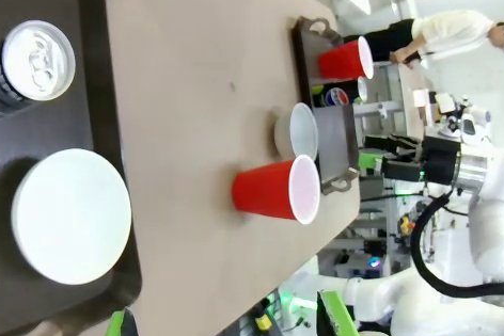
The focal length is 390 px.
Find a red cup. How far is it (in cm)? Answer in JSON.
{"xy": [284, 189], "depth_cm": 52.4}
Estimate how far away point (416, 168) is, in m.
0.547
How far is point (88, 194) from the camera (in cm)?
34.1
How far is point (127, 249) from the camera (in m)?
0.418
